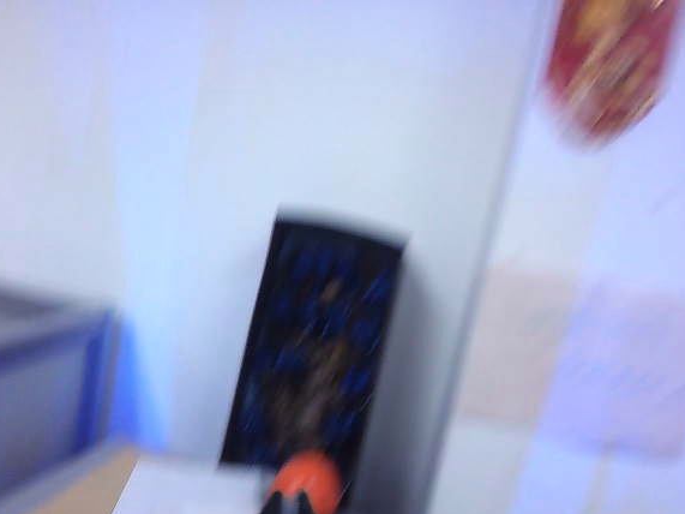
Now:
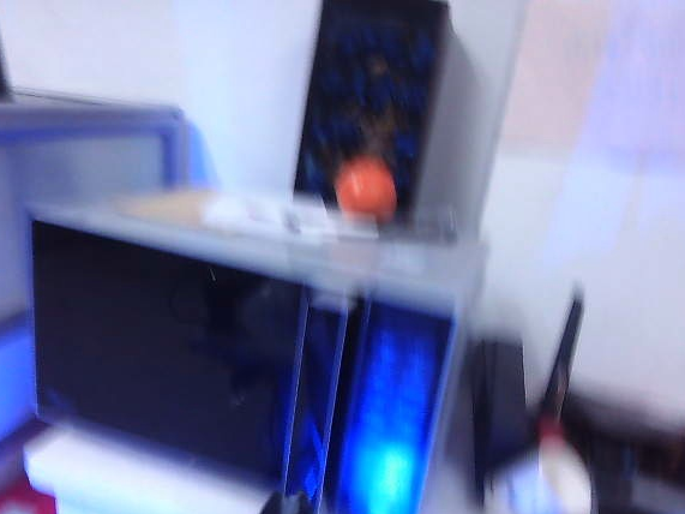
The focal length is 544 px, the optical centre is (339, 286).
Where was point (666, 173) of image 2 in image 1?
[629, 460]
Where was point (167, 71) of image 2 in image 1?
[106, 264]
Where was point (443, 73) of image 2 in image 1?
[398, 303]
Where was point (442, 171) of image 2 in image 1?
[393, 396]
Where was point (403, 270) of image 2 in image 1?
out of view
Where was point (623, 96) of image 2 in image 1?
[583, 379]
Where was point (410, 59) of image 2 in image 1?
[365, 295]
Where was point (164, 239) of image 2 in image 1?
out of view
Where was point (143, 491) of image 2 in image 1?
out of view
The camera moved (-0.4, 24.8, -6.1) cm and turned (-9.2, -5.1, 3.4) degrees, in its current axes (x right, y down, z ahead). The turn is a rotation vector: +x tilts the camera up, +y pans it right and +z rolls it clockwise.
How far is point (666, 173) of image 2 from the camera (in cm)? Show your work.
Same point in image 1: (629, 460)
Lens distortion: small
Without the rotation = (629, 460) rotated by (9.2, 5.1, -3.4) degrees = (690, 355)
Parallax in y = 355 - 173 = 182 px
Pixels from centre = 355 - 286 = 69 px
Depth = (focal length * move down - pixels from centre * move ahead) / parallax = (544 * 24.8 - 69 * (-6.1)) / 182 = (13491.2 - (-420.9)) / 182 = 13912.1 / 182 = 76.4 cm
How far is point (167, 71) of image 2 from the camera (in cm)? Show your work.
Same point in image 1: (106, 264)
Lens distortion: small
Without the rotation = (106, 264) rotated by (9.2, 5.1, -3.4) degrees = (155, 190)
Parallax in y = 190 - 71 = 119 px
Pixels from centre = 190 - 286 = -96 px
Depth = (focal length * move down - pixels from centre * move ahead) / parallax = (544 * 24.8 - (-96) * (-6.1)) / 119 = (13491.2 - 585.6) / 119 = 12905.6 / 119 = 108.5 cm
